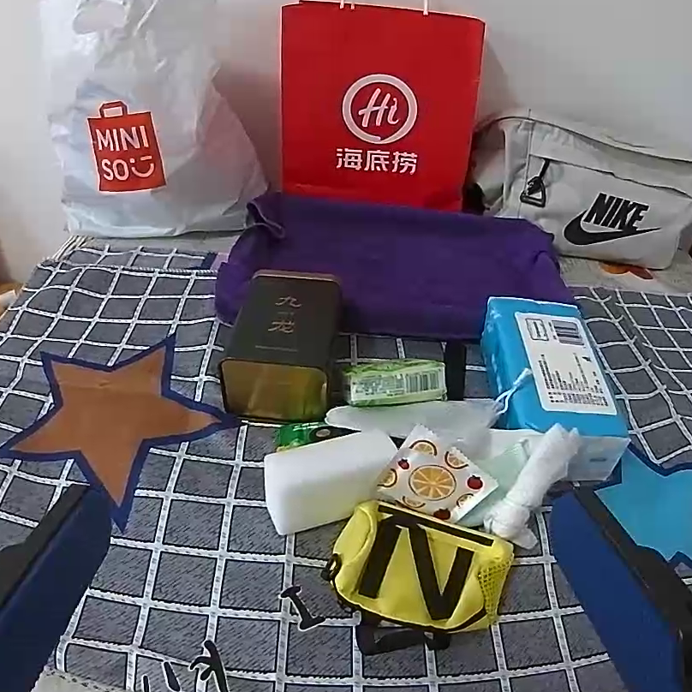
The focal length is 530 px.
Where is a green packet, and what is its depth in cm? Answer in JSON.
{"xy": [380, 380], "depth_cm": 38.4}
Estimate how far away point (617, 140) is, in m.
0.574
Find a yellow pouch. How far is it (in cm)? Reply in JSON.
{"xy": [432, 577], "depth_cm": 28.7}
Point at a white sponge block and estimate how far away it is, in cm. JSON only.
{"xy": [313, 485], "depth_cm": 30.0}
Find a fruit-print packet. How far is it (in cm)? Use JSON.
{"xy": [427, 477], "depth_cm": 31.0}
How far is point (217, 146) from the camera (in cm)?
54.0
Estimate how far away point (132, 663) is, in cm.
24.3
